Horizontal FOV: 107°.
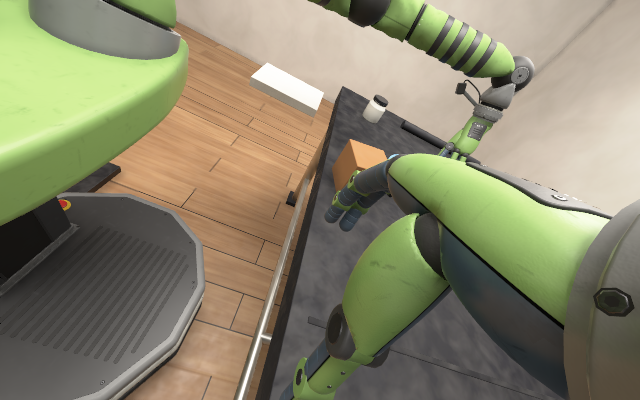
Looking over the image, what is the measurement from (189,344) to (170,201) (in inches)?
26.18

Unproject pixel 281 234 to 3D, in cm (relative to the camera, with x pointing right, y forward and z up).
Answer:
(-21.6, 133.7, -19.3)

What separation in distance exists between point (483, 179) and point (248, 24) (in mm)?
3031

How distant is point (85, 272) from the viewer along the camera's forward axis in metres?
0.664

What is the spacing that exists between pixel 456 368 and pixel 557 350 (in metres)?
0.485

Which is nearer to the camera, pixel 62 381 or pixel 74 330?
pixel 62 381

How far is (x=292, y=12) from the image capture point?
7.521 feet

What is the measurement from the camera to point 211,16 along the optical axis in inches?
94.92

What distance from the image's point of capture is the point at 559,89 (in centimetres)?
205.3

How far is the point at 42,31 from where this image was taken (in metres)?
0.305

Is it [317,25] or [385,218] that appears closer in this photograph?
[385,218]

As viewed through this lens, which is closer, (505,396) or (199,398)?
(505,396)

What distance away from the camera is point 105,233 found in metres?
0.745

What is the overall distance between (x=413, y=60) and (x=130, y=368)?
2.941 m

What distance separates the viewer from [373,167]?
0.494 ft

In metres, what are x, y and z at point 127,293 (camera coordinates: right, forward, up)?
(-0.544, 0.675, -0.264)

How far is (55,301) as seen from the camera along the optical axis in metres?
0.604

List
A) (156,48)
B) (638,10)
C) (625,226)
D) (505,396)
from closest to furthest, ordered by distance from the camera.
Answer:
(625,226) → (156,48) → (505,396) → (638,10)

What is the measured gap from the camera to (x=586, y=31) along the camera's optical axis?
6.690 feet

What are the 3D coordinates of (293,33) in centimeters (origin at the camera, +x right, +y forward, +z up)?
(-26.7, 240.7, 167.9)

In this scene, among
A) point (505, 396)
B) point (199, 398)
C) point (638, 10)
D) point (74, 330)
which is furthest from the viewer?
point (638, 10)

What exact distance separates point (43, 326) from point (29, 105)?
2.097ft

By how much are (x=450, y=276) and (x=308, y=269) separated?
0.365 metres
